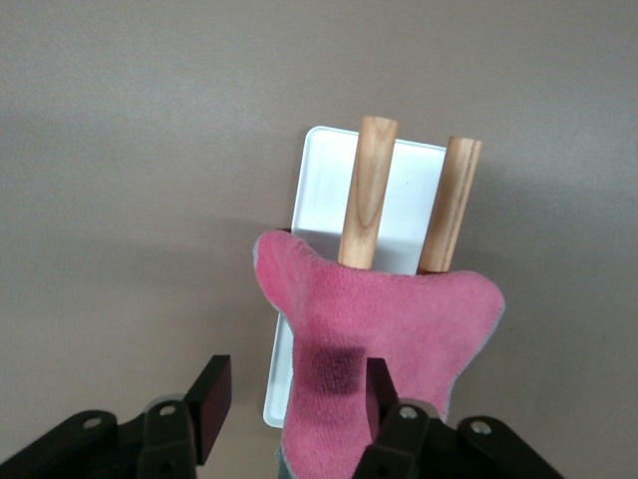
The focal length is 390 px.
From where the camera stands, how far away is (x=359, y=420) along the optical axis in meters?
0.173

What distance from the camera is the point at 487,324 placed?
0.196 m

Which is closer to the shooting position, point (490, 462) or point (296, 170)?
point (490, 462)

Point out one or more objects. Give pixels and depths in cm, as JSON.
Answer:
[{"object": "crimson-pink cloth", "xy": [379, 318], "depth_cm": 16.7}, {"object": "flat white tray", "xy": [325, 170], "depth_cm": 26.7}]

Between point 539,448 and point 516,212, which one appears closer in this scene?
point 516,212

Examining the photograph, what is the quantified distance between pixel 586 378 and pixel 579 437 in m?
0.056

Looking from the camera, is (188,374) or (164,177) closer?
(164,177)

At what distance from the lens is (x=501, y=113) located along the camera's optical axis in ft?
0.873

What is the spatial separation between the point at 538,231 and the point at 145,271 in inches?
11.74

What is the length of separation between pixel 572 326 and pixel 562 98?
173 mm

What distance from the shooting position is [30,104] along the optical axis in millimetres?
266

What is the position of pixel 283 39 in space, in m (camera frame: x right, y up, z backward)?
(-0.026, 0.136, -0.256)

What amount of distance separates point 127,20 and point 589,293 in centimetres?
38.7

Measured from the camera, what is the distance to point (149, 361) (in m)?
0.312

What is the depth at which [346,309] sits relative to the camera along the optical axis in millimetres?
161

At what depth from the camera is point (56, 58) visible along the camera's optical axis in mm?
260

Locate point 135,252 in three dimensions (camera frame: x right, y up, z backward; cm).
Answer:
(-14.1, -0.7, -29.1)

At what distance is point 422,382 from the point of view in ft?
0.616
